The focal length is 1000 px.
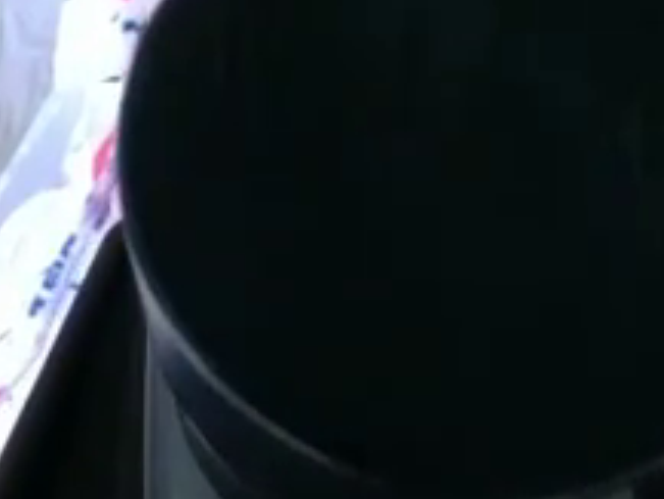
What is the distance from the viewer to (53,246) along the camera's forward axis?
36.6 centimetres

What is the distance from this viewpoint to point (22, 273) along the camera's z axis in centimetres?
36.0

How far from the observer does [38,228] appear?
36.0 cm

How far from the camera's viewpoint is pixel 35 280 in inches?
14.36

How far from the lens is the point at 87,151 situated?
0.377m

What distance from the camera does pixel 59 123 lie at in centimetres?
38.5

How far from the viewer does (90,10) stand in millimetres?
375
